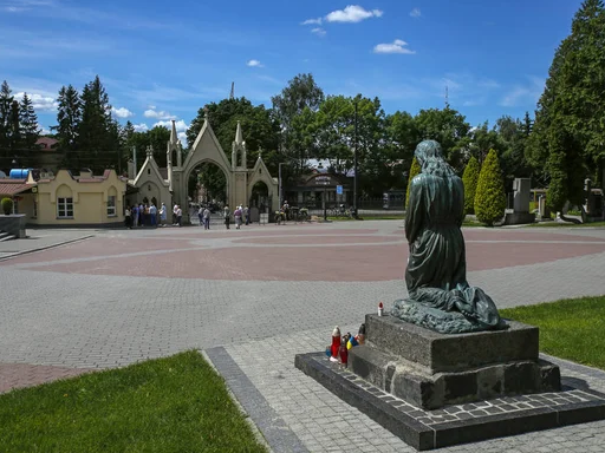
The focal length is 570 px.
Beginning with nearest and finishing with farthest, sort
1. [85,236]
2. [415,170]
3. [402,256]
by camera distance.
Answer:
[402,256]
[85,236]
[415,170]

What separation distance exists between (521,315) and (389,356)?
471 centimetres

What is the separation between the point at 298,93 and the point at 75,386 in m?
67.3

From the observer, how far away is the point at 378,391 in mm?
5732

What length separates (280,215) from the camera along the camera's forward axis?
143 feet

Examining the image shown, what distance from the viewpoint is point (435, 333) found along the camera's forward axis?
18.1 feet

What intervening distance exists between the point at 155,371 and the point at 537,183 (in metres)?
70.7

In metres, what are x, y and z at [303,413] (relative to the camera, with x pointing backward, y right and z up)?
(-5.52, 0.00, -1.82)

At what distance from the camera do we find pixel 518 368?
554 cm

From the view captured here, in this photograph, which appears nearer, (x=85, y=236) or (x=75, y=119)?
(x=85, y=236)

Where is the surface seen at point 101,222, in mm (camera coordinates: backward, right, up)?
(-38058, -13594, 282)

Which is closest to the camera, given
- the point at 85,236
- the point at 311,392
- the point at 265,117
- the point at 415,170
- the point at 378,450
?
the point at 378,450

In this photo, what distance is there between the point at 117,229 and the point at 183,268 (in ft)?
71.4

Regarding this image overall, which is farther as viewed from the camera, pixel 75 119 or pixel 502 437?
pixel 75 119

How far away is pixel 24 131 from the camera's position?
222 feet

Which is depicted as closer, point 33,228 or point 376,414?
point 376,414

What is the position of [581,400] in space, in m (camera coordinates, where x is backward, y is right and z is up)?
(-5.48, 2.67, -1.67)

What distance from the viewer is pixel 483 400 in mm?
5392

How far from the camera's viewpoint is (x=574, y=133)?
37.3 m

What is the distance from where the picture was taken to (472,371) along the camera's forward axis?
537cm

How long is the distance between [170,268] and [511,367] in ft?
41.7

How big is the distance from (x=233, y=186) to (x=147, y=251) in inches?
977

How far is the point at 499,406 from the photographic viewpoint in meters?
5.27
